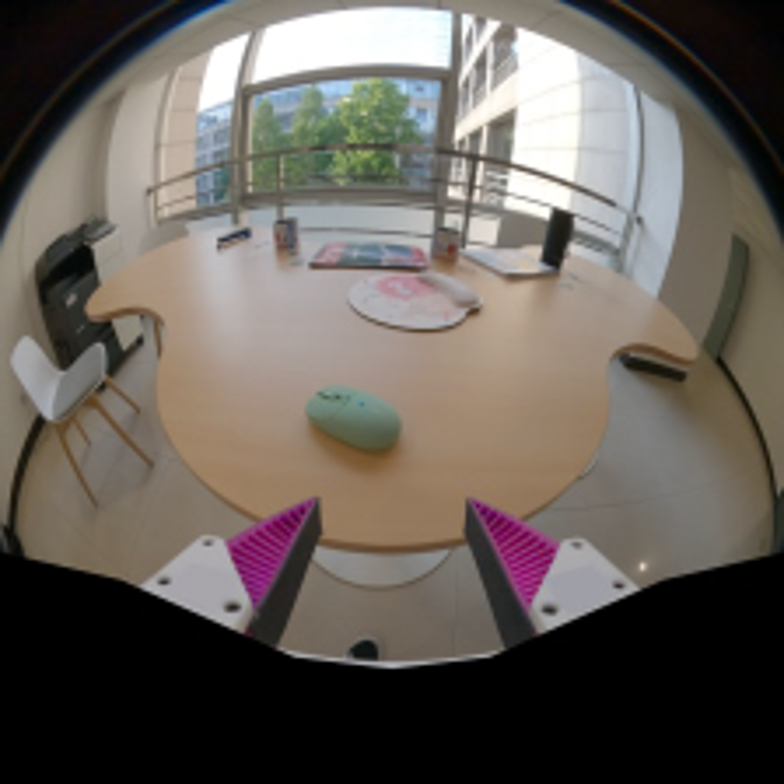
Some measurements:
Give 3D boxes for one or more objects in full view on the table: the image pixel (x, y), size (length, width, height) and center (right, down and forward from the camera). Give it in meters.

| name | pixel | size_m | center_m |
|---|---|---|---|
| green computer mouse | [358, 418] | [0.095, 0.048, 0.031] | [-0.039, 0.029, 0.305] |

